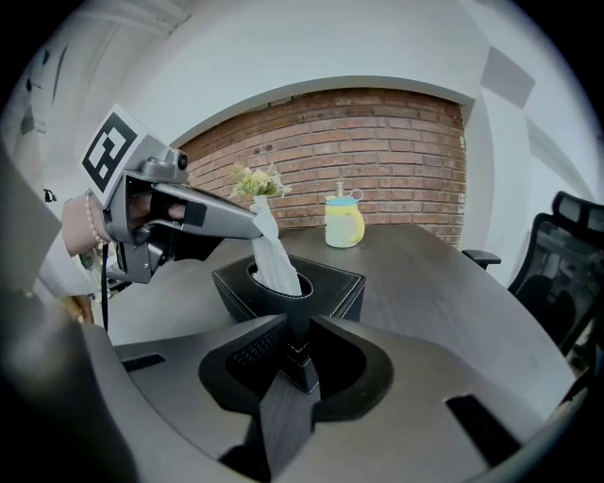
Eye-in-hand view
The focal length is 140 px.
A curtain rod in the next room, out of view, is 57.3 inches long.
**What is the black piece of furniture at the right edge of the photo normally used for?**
It is a chair, normally used for sitting on.

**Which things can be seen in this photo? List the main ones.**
Table, tissue box, tissue, flowers, yellow and blue container, chair, brick wall, grippers

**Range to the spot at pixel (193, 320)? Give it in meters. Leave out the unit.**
0.238

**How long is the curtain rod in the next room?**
The curtain rod is 57.3 inches long.

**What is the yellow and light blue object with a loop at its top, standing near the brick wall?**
It looks like a drink bottle or jug.

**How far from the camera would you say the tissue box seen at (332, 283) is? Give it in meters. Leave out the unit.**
0.161

